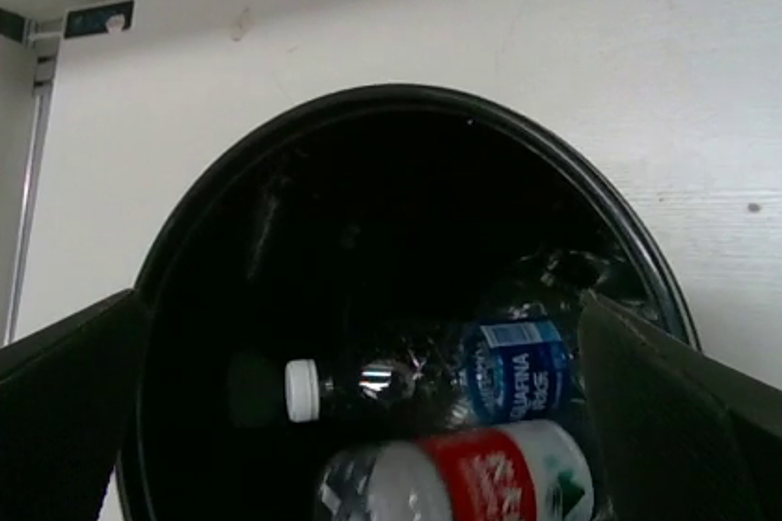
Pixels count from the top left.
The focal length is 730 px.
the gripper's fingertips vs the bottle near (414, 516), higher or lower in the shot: higher
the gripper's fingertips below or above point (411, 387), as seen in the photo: above
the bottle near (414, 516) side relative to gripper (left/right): right
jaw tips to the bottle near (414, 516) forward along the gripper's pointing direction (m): 0.024
